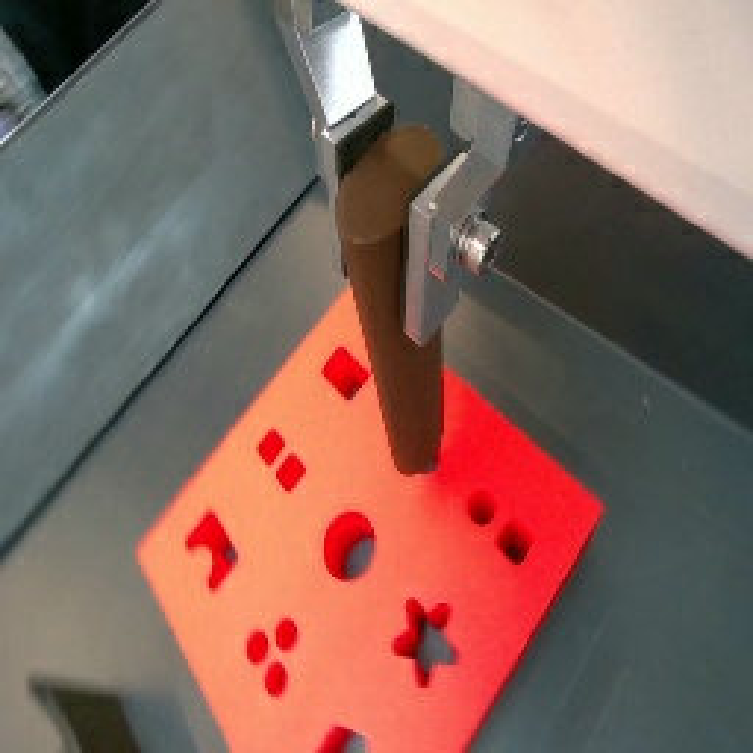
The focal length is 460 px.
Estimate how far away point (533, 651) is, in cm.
29.6
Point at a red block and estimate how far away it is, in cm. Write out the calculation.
Location: (313, 583)
Edges: (213, 456), (498, 689)
Size in pixels = √((498 - 213)² + (689 - 456)²) = 368 px
Real size ≈ 23.1 cm
Depth = focal length · real size / size in pixels = 460 · 23.1 / 368 = 28.9 cm
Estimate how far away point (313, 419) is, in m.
0.346
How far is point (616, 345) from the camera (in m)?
0.363
